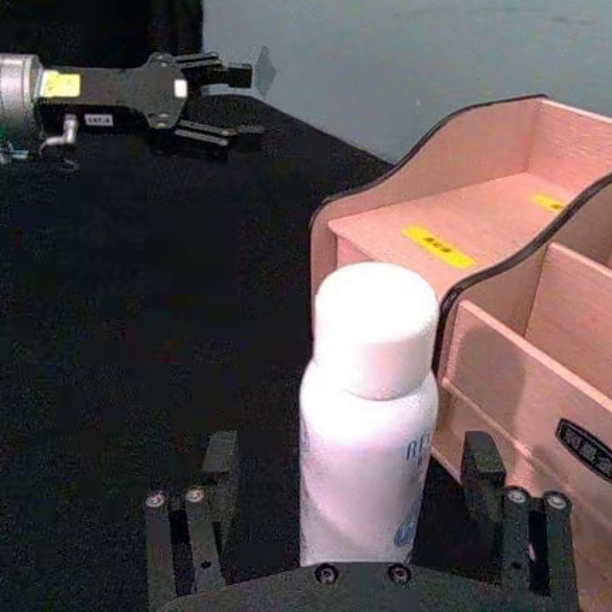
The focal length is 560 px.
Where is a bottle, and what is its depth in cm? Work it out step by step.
Pixel: (367, 388)
Edge pixels: (301, 414), (437, 414)
Apparent size = 437 - 301 = 136 px
Real size ≈ 4.1 cm
Depth = focal length · real size / apparent size = 560 · 4.1 / 136 = 16.9 cm
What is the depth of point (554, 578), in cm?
11.6
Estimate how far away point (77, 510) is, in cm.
25.6
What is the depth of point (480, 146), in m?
0.38
